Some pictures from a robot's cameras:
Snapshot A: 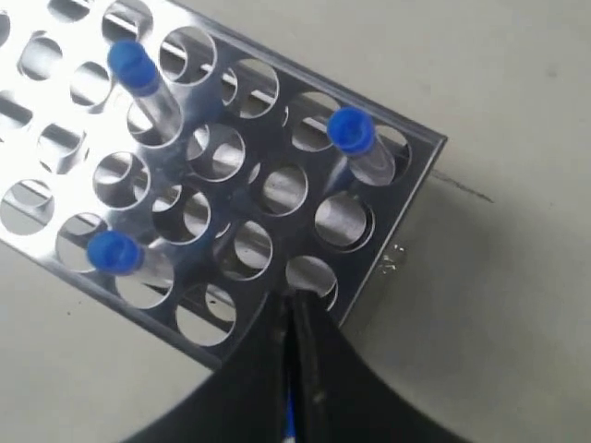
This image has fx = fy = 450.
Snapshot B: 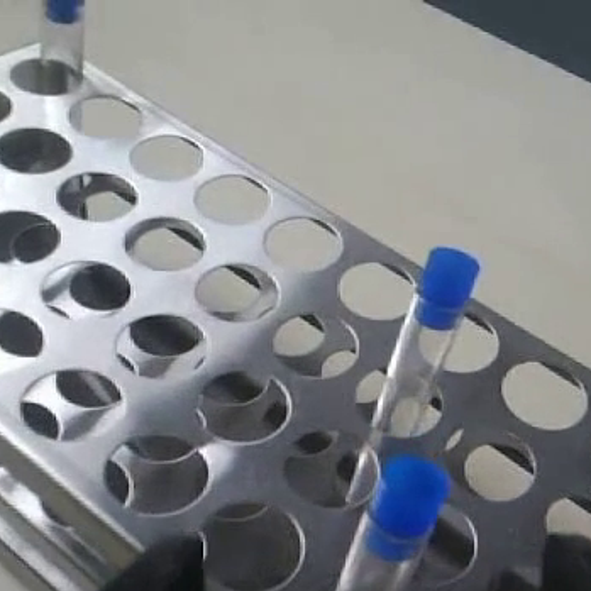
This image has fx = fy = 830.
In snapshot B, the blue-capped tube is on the right.
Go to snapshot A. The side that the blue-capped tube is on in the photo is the left.
